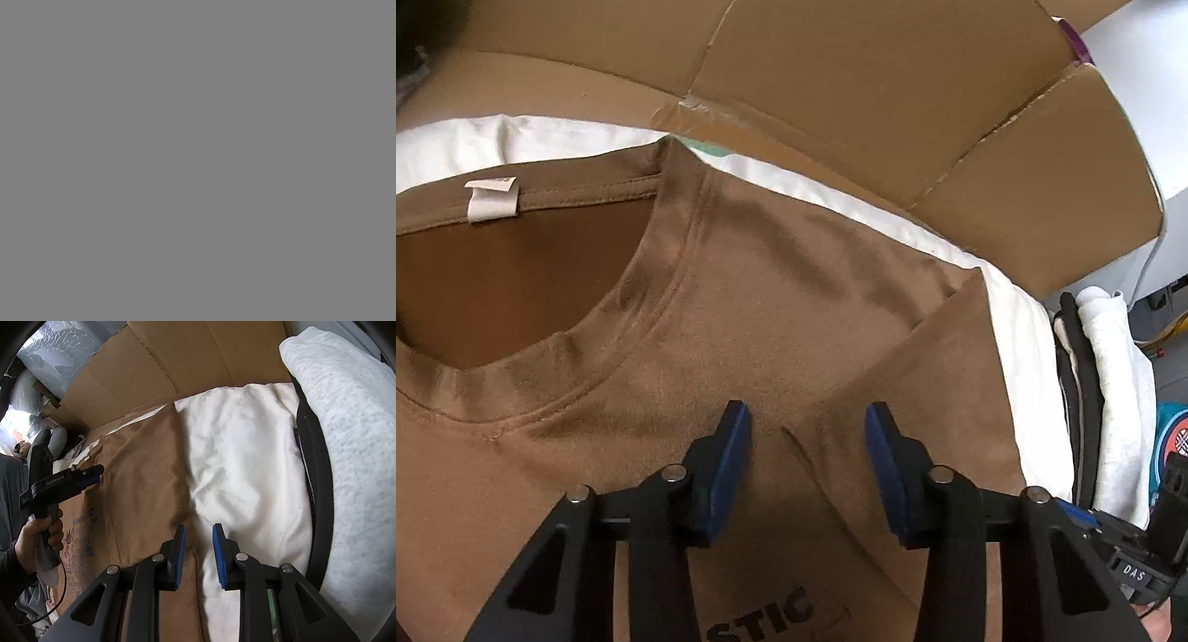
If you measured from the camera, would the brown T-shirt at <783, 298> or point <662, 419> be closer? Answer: It looks like point <662, 419> is nearer.
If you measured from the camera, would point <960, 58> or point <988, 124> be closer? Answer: It looks like point <960, 58> is nearer.
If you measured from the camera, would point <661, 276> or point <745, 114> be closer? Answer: It looks like point <661, 276> is nearer.
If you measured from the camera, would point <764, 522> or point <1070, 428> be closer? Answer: It looks like point <764, 522> is nearer.
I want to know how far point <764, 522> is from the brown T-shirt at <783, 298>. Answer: Estimated: 9.0 centimetres.
